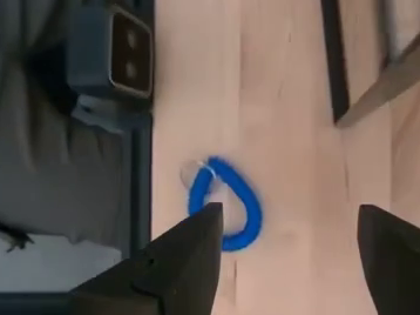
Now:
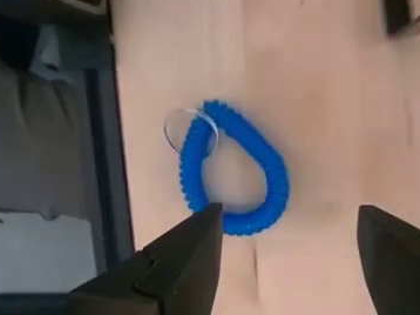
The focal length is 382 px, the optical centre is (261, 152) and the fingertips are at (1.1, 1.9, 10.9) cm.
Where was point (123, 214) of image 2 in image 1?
[146, 232]
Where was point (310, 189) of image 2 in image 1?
[276, 222]
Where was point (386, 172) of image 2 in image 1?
[330, 214]
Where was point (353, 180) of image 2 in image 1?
[307, 218]
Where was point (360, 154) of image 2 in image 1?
[312, 200]
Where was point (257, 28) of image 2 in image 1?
[248, 111]
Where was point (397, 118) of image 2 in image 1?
[338, 178]
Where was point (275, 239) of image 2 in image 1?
[250, 257]
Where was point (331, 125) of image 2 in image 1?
[293, 179]
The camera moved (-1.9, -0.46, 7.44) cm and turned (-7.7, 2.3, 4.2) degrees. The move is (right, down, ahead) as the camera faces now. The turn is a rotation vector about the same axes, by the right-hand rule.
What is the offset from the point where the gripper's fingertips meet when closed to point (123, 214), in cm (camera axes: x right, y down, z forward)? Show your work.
Match in image 1: (146, 232)
Lens distortion: small
With the camera's turn undone = (146, 232) rotated by (7.7, -2.3, -4.2) degrees = (136, 189)
Shift in y = 189 - 214 = -25 px
Pixels from centre = 189 - 152 = 37 px
Depth = (focal length * move down - pixels from centre * move ahead) / shift = (382 * (-0.46) - 37 * 7.44) / (-25) = (-175.72 - 275.28) / (-25) = -451 / (-25) = 18.0 cm
Right of the camera = (x - centre x) * depth / focal length = (123 - 261) * 18.0 / 382 = -6.5 cm
Down from the camera = (y - centre y) * depth / focal length = (214 - 152) * 18.0 / 382 = 2.9 cm
Offset = (right, down, depth) - fingertips = (-6.5, 2.9, 18.0) - (1.1, 1.9, 10.9) = (-7.6, 1.0, 7.1) cm
Between the fingers? no
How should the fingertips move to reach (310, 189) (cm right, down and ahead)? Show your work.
Match in image 1: (276, 222)
Lens distortion: small
With the camera's turn undone = (276, 222) rotated by (7.7, -2.3, -4.2) degrees = (264, 169)
Shift in x = 264 - 310 = -46 px
Pixels from centre = 264 - 261 = 3 px
Depth = (focal length * move right - pixels from centre * move ahead) / shift = (382 * (-1.9) - 3 * 7.44) / (-46) = (-725.8 - 22.32) / (-46) = -748.12 / (-46) = 16.3 cm
Right of the camera = (x - centre x) * depth / focal length = (310 - 261) * 16.3 / 382 = 2.1 cm
Down from the camera = (y - centre y) * depth / focal length = (189 - 152) * 16.3 / 382 = 1.6 cm
Offset = (right, down, depth) - fingertips = (2.1, 1.6, 16.3) - (1.1, 1.9, 10.9) = (1.0, -0.3, 5.4) cm
Between the fingers? no
